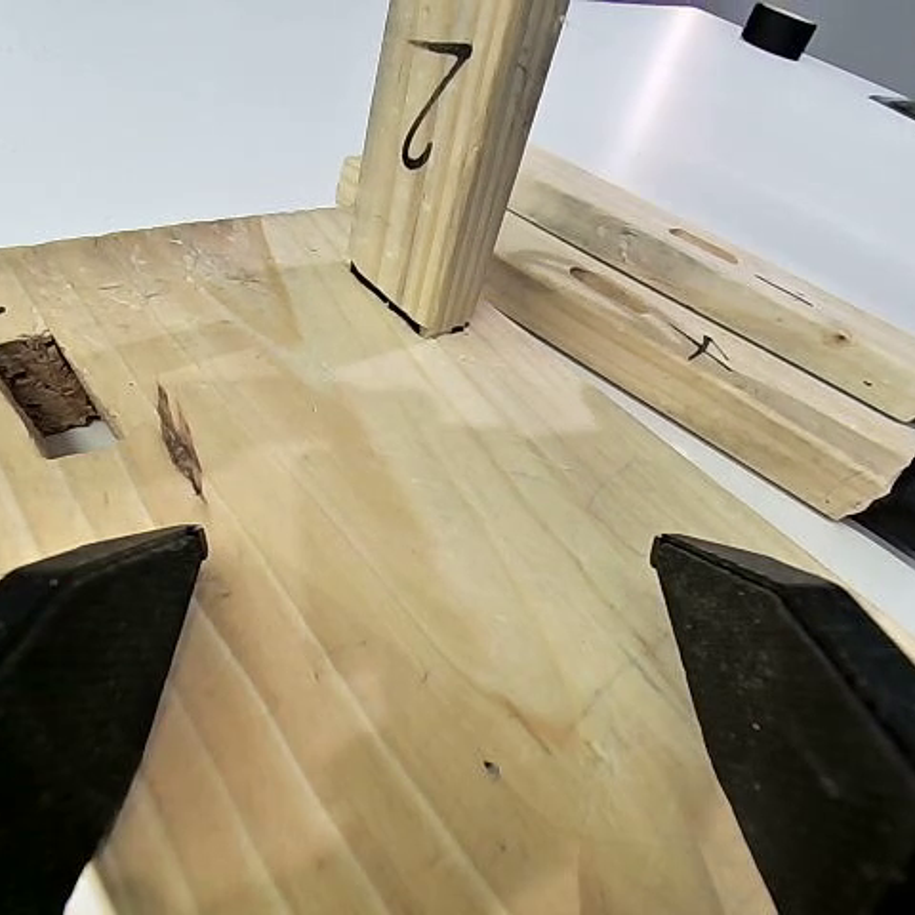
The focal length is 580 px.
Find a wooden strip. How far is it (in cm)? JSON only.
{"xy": [462, 61], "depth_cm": 12.8}
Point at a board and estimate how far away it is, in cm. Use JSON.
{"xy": [427, 713], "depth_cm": 9.1}
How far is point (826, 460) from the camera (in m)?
0.163
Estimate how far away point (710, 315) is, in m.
0.199
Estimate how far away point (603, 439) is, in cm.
14.3
